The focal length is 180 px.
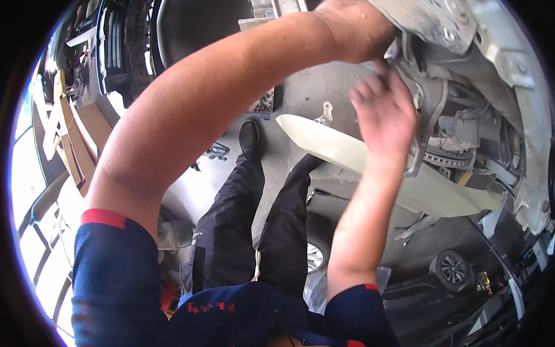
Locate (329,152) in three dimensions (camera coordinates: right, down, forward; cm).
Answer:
(21.4, -8.7, 72.3)

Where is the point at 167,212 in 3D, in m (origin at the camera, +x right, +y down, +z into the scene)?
(-0.956, 0.329, 1.314)

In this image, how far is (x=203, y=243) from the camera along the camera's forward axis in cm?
47.8

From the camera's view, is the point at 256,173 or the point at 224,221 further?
the point at 256,173

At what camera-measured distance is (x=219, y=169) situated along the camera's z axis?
1.21m

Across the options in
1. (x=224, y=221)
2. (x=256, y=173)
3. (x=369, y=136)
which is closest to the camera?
(x=369, y=136)

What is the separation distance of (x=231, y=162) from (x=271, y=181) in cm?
28.0

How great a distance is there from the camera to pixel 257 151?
100.5 cm

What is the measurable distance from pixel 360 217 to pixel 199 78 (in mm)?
283

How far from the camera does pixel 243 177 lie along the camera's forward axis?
2.651 feet

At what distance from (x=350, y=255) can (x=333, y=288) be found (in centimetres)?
7.6

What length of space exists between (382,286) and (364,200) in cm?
159.8

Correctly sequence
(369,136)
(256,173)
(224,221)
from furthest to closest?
1. (256,173)
2. (224,221)
3. (369,136)

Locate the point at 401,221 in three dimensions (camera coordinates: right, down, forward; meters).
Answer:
(0.990, 0.382, 1.148)

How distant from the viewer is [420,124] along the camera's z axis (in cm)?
24.8

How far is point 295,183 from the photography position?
885 mm

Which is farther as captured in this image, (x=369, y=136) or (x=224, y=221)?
(x=224, y=221)

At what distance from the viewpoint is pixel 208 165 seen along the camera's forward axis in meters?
1.23

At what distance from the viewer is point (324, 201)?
1.14m

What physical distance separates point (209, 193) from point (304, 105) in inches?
35.70

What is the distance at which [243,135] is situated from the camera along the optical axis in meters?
0.97

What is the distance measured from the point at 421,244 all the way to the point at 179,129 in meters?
2.31

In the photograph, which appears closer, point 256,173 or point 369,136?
point 369,136
